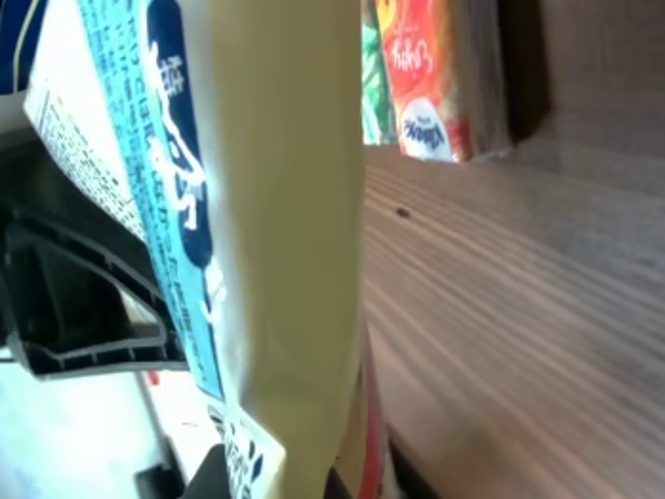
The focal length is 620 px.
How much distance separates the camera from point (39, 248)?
155 millimetres

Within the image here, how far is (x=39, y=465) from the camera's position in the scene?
264.8cm

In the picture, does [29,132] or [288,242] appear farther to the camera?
[29,132]

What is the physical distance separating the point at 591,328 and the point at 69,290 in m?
0.187

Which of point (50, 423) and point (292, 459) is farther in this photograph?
point (50, 423)

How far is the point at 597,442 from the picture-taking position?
0.260 meters

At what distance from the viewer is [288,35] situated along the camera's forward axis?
62 mm

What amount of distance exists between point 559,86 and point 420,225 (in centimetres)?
13.3

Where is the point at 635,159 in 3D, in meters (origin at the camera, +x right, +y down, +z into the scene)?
(0.092, -0.028, 0.199)

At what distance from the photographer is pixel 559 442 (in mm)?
284

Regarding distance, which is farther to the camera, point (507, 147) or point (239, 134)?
point (507, 147)

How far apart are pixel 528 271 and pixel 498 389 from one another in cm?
8.0

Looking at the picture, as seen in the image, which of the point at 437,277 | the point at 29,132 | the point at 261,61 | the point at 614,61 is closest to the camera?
the point at 261,61

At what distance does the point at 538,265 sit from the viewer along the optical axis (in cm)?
25.9

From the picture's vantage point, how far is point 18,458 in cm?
260.9

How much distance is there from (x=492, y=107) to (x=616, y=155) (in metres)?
0.049

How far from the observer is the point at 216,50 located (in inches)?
2.36

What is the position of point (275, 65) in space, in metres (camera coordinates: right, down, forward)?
(-0.006, -0.019, 0.062)

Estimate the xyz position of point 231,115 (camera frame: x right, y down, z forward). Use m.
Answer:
(-0.010, -0.014, 0.062)

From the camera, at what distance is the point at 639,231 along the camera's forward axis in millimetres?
208

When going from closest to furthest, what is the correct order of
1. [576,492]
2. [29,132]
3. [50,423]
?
1. [29,132]
2. [576,492]
3. [50,423]

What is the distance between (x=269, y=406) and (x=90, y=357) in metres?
0.110

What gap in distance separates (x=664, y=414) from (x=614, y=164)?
0.088m
